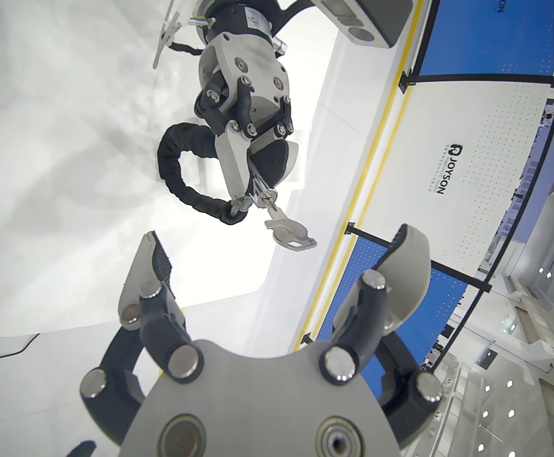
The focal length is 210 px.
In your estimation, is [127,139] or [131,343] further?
[127,139]

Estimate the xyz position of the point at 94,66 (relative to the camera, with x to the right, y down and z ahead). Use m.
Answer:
(-0.243, -0.211, 0.269)

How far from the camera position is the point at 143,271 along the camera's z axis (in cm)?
9.6

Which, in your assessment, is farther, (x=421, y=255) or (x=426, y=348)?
(x=426, y=348)

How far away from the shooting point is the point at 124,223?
0.36m

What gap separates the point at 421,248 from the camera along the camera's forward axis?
87 millimetres

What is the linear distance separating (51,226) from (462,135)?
90.85 inches

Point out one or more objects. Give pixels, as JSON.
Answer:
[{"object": "black sleeved cable", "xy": [181, 181]}]

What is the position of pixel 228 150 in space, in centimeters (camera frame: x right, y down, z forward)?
(-3.0, -4.9, 15.1)

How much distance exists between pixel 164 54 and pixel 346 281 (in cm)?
247.6

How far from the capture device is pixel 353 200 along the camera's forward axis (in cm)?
204.7

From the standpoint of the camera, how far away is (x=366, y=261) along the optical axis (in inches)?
85.98

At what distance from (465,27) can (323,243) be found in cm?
206.7

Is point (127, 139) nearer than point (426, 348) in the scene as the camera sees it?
Yes

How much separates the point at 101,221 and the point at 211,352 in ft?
1.26

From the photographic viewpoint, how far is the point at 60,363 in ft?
3.08

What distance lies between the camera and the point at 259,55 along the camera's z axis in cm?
16.3

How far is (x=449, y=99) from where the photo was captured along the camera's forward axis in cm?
156.4
